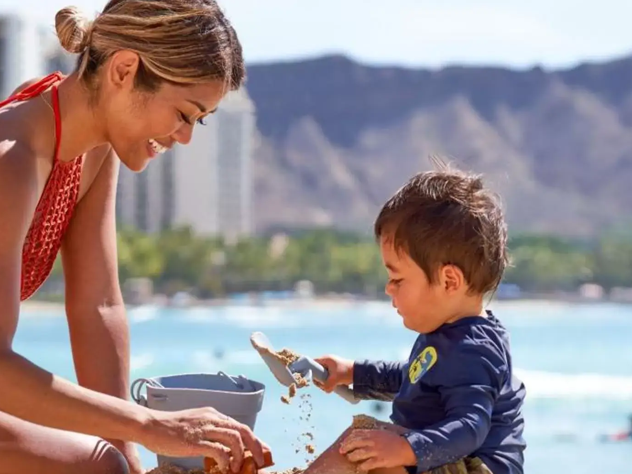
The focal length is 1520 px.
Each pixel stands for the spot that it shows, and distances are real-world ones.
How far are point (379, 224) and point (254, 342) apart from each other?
49 centimetres

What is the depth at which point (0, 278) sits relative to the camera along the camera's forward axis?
3263mm

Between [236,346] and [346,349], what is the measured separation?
5.15m

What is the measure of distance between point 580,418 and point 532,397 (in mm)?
3587

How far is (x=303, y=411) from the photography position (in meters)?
18.1

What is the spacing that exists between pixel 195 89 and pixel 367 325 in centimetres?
6648

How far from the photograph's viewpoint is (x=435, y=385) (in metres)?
3.52

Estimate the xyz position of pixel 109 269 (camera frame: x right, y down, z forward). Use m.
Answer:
(-0.55, 0.08, 4.08)

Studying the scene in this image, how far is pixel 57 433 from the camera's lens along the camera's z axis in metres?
3.72

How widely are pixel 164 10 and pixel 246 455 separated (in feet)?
3.33

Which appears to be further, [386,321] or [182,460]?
[386,321]

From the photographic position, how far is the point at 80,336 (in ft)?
13.4

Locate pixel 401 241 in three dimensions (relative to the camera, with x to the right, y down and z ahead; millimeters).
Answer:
(201, 10, 3579)

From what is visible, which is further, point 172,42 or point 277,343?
point 277,343

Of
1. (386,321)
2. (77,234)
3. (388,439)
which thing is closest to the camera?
(388,439)

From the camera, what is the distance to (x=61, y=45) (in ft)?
12.7

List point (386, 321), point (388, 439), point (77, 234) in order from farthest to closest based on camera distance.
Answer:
point (386, 321) > point (77, 234) > point (388, 439)

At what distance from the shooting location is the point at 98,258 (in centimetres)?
405

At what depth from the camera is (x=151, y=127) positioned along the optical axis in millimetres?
3518

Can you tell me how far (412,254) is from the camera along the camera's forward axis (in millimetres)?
3574

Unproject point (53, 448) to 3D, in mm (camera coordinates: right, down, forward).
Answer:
(-628, 506, 3698)

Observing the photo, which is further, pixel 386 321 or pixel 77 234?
pixel 386 321

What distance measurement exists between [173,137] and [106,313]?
0.70 metres
